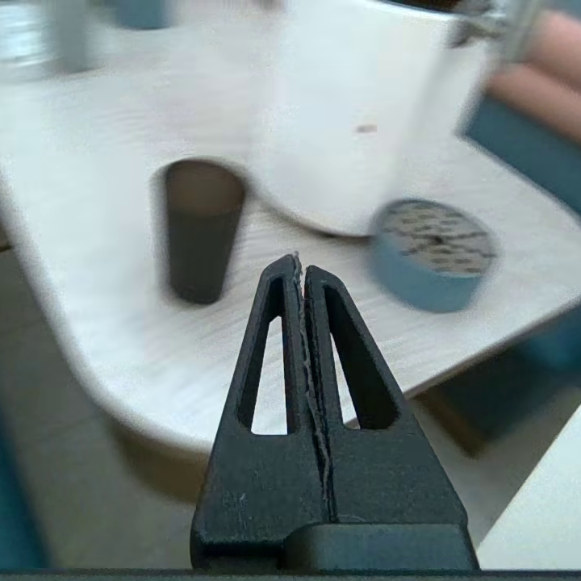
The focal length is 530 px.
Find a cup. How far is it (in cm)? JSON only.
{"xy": [202, 186], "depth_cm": 45.9}
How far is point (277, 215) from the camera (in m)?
0.616
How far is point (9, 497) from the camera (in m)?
0.641
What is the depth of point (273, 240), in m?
0.583
